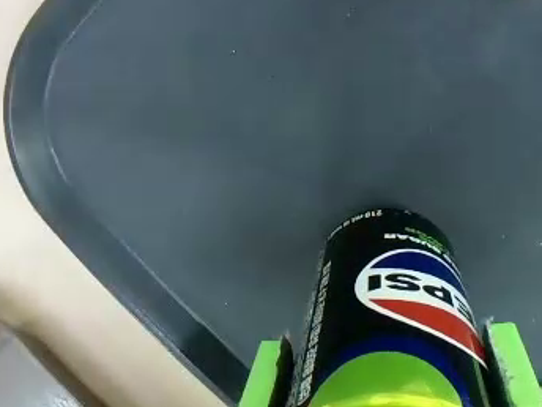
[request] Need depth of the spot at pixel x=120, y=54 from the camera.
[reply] Its depth is about 209 millimetres.
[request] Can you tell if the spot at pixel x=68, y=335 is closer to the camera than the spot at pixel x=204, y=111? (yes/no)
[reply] No
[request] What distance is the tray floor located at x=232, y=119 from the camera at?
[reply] Around 209 millimetres.
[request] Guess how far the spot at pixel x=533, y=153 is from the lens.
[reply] The depth is 192 millimetres.
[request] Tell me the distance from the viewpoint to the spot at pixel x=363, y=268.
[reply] The spot at pixel x=363, y=268 sits about 147 millimetres away.
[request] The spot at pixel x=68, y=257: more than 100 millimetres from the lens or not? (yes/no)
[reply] Yes
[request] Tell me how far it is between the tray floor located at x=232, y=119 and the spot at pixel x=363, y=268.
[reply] I get 87 millimetres.
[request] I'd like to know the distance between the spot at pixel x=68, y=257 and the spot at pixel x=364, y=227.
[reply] Somewhere around 134 millimetres.
